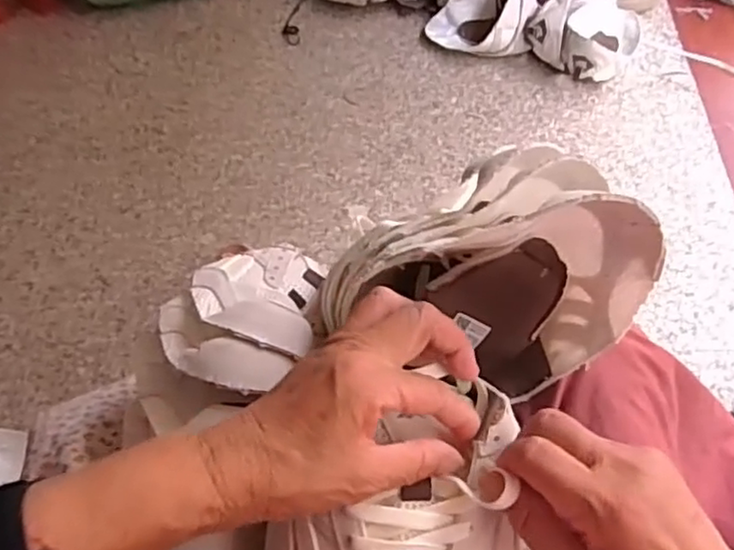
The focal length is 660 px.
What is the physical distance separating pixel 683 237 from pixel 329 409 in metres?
0.891

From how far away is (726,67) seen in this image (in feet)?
4.190

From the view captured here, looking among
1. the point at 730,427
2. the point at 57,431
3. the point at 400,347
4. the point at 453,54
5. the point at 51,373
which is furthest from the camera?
the point at 453,54

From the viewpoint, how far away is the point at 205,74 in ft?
4.459

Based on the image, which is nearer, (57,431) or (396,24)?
(57,431)

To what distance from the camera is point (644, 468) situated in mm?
284

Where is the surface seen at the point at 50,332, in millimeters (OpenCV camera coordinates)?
(-467, 88, 1035)

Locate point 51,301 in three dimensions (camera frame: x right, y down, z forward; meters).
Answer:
(-0.482, 0.043, 1.070)

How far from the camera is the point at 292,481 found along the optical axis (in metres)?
0.284

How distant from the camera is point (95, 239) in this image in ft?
3.721

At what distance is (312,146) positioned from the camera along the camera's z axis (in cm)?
121.4

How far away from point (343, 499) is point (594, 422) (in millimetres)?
197

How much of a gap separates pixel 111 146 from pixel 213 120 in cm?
18.5

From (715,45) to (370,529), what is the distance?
4.578 ft

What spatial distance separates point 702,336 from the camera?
0.901 metres

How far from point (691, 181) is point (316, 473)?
0.993m

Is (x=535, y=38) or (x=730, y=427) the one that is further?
(x=535, y=38)

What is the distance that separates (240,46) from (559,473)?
1301 millimetres

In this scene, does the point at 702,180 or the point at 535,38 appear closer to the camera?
the point at 702,180

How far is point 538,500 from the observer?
0.980 feet

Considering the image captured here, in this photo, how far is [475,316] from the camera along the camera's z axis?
0.423 meters

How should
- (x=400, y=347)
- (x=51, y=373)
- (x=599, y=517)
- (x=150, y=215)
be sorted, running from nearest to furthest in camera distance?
(x=599, y=517) < (x=400, y=347) < (x=51, y=373) < (x=150, y=215)

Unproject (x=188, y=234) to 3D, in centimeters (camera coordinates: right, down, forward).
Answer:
(-29.0, -6.6, 112.4)
